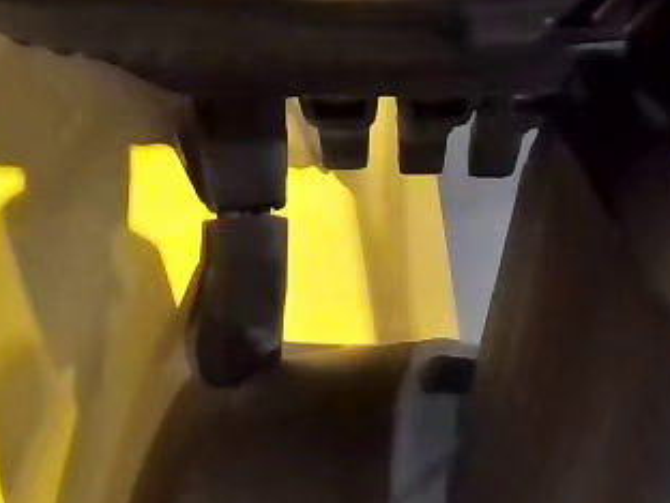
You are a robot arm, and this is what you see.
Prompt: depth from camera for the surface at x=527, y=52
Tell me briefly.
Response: Approximately 62mm.

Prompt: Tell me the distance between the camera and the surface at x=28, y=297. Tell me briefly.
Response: Somewhere near 90mm.

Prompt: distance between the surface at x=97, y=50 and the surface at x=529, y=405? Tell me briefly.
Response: They're about 55mm apart.

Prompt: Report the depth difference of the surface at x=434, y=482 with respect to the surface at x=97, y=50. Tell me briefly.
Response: 30mm farther.

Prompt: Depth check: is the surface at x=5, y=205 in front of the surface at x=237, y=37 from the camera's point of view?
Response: no

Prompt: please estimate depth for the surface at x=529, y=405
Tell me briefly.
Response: About 64mm from the camera.

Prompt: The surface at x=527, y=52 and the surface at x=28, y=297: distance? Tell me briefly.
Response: Best guess: 71mm.

